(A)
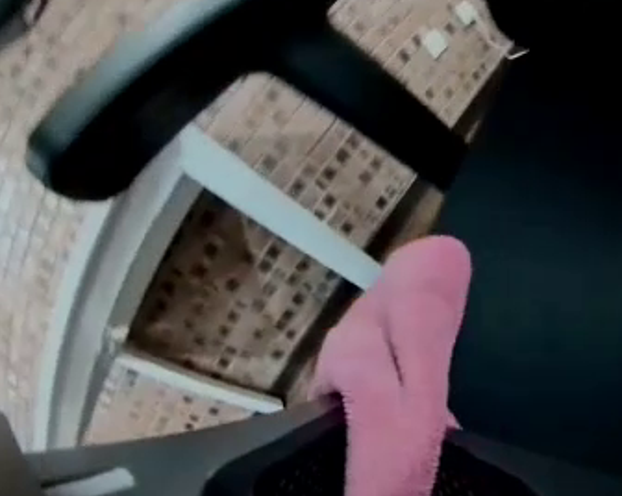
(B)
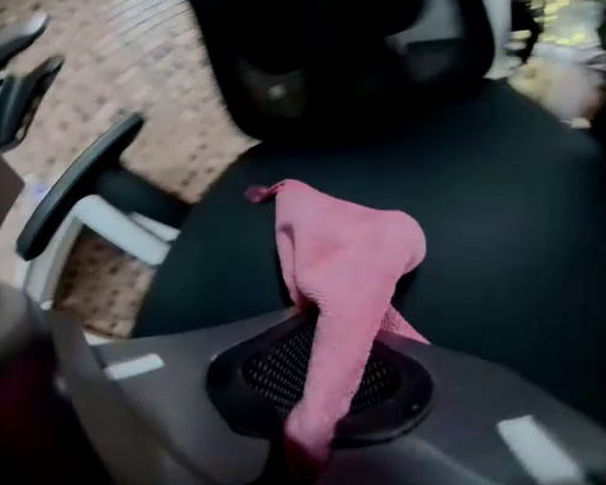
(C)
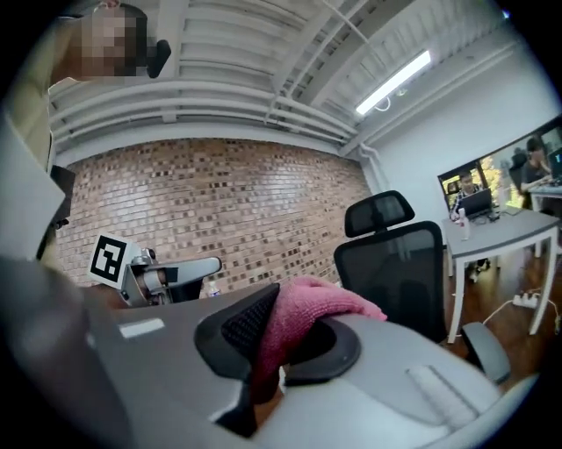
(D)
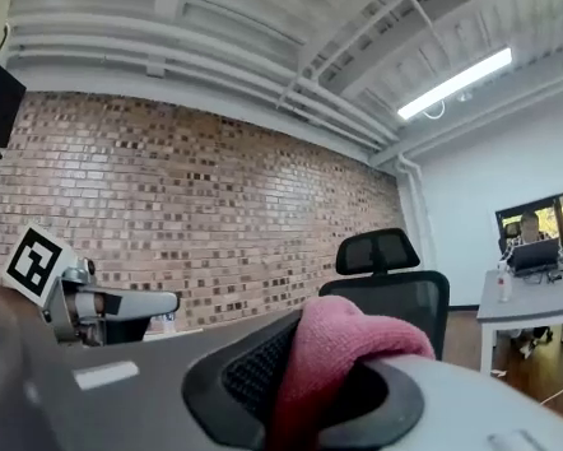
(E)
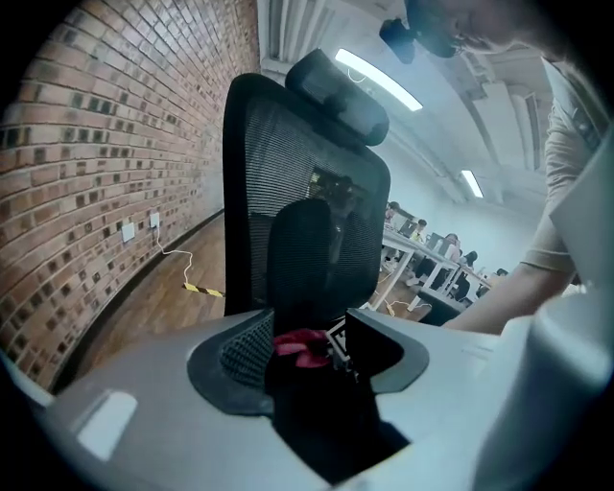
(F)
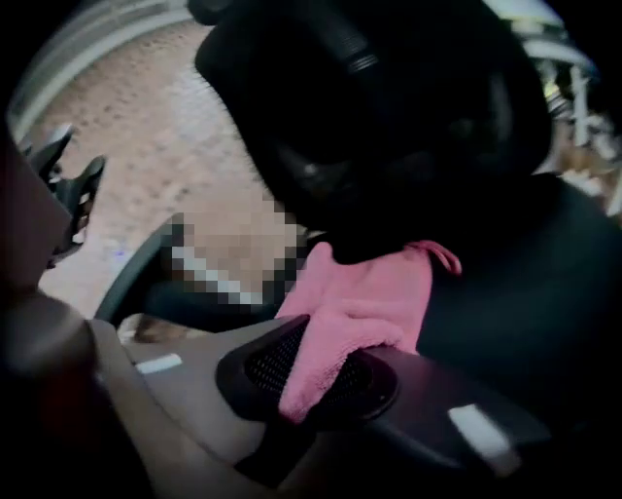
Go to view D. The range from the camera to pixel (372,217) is 2264 millimetres.
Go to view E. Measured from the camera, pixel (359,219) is 357 millimetres away.
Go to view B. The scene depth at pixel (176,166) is 830 millimetres.
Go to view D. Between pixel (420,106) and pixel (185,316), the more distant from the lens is pixel (420,106).
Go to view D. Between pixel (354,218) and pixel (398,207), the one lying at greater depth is pixel (398,207).
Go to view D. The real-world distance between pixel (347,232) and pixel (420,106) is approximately 1453 millimetres.
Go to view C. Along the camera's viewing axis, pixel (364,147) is 1990 millimetres out.
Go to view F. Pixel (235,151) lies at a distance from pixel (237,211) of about 392 millimetres.
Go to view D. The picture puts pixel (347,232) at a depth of 1945 millimetres.
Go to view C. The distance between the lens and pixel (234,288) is 962 millimetres.
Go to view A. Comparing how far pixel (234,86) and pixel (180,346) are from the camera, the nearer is pixel (234,86).
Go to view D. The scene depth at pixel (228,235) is 1325 millimetres.
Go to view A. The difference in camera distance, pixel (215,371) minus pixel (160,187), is 732 millimetres.
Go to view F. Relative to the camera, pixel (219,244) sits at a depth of 818 millimetres.
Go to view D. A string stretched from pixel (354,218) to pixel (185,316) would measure 1829 millimetres.
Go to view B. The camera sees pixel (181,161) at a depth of 837 millimetres.
